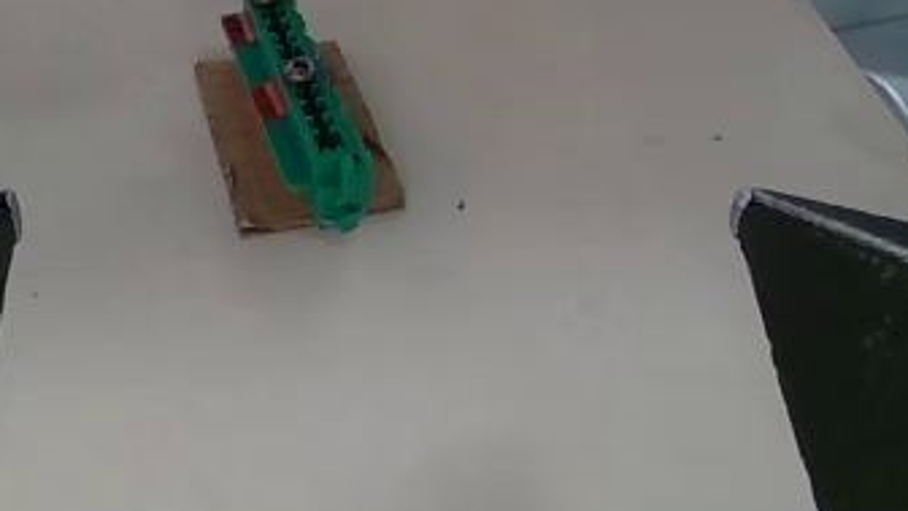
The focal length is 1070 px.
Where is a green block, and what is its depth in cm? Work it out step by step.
Pixel: (325, 160)
Endpoints: (266, 124), (337, 91)
Size in the image = √((337 − 266)² + (124 − 91)²) = 78 px
True size ≈ 1.3 cm
Distance from the camera = focal length × true size / size in the image = 1070 × 1.3 / 78 = 17.8 cm
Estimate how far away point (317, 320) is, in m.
0.160
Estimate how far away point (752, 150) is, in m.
0.184
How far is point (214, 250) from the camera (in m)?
0.169
